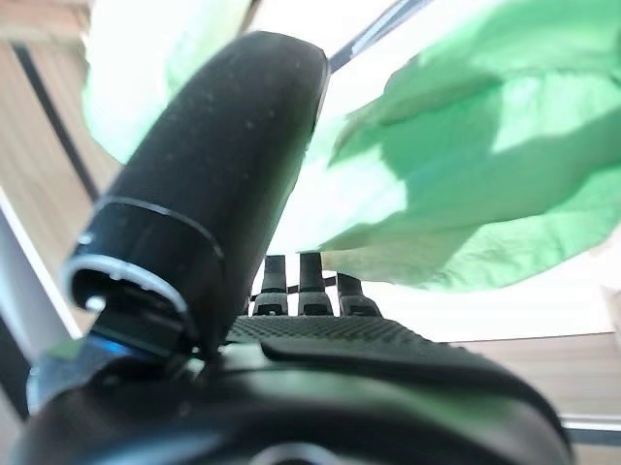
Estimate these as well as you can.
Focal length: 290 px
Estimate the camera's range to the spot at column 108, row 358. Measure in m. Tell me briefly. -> The distance from the camera to the spot at column 108, row 358 is 0.046 metres.
